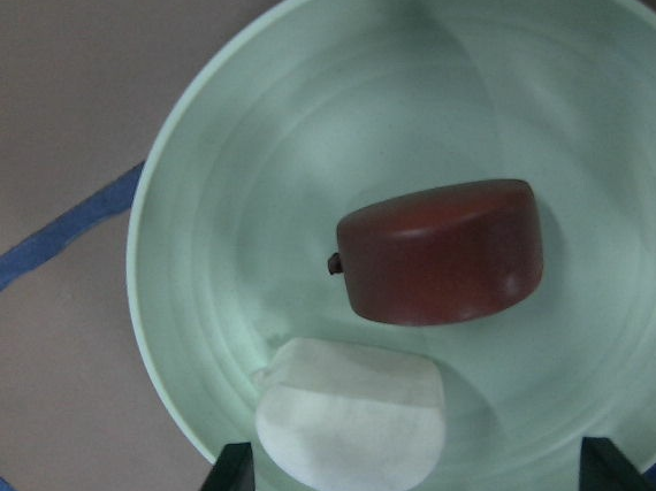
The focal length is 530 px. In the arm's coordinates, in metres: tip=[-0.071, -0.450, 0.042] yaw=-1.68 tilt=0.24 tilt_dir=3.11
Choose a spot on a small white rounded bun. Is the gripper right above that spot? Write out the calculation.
Small white rounded bun: at (351, 419)
Spot straight below the gripper: (410, 437)
Error right in the picture ≈ -0.019 m
Error up in the picture ≈ 0.005 m
Picture right, in the arm's axes = (cos(yaw), sin(yaw)) = (cos(-1.68), sin(-1.68)) = (-0.109, -0.994)
Picture up, in the arm's axes = (-sin(yaw), cos(yaw)) = (0.994, -0.109)
Move = error right * picture right + error up * picture up = -0.019 * (-0.109, -0.994) + 0.005 * (0.994, -0.109) = (0.007, 0.018) m
Target = tip + move = (-0.071, -0.450) + (0.007, 0.018) = (-0.064, -0.432) m
Length of the move = sqrt(0.007^2 + 0.018^2) = 0.019 m
Lined up (within 0.02 m)? 0.019 < 0.02, so yes
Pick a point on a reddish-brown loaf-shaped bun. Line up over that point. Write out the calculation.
Reddish-brown loaf-shaped bun: at (442, 251)
Spot straight below the gripper: (410, 437)
Error right in the picture ≈ 0.007 m
Error up in the picture ≈ 0.063 m
Picture right, in the arm's axes = (cos(yaw), sin(yaw)) = (cos(-1.68), sin(-1.68)) = (-0.109, -0.994)
Picture up, in the arm's axes = (-sin(yaw), cos(yaw)) = (0.994, -0.109)
Move = error right * picture right + error up * picture up = 0.007 * (-0.109, -0.994) + 0.063 * (0.994, -0.109) = (0.062, -0.014) m
Target = tip + move = (-0.071, -0.450) + (0.062, -0.014) = (-0.009, -0.464) m
Length of the move = sqrt(0.062^2 + (-0.014)^2) = 0.064 m
Lined up already (within 0.02 m)? 0.064 >= 0.02, so no
